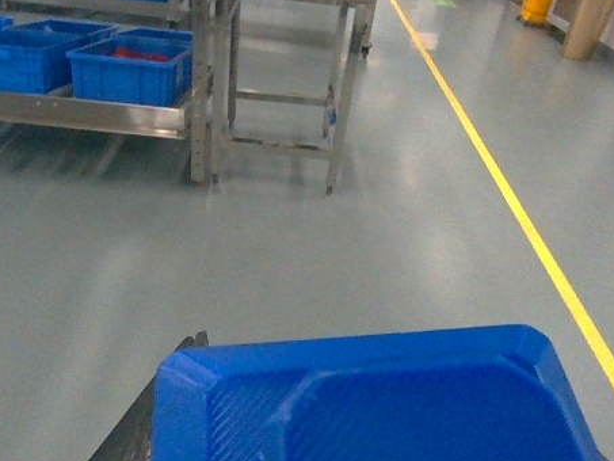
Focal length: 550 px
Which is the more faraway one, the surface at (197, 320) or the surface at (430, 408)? The surface at (197, 320)
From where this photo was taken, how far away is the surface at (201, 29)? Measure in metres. 1.80 metres
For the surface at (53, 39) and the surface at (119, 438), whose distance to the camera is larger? The surface at (53, 39)
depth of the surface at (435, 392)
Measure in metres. 0.06 metres
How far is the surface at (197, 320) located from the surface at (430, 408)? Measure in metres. 1.52 metres
